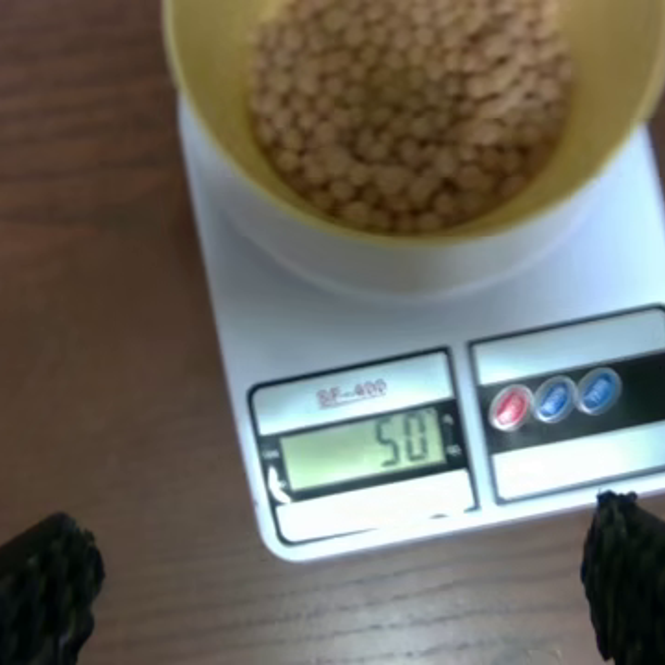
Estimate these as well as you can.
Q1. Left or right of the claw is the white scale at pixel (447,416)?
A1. Confirmed: right.

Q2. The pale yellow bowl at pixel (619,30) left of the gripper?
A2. no

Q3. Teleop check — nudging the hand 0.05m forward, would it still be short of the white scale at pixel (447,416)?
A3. yes

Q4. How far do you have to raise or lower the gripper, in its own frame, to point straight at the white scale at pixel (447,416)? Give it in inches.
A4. The gripper should go 1.5in down.

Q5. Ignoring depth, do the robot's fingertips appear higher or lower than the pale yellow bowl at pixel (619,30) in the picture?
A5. In the picture, the robot's fingertips appear lower than the pale yellow bowl at pixel (619,30).

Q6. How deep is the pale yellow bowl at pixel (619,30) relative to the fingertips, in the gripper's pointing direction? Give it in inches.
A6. Something like 4.0in.

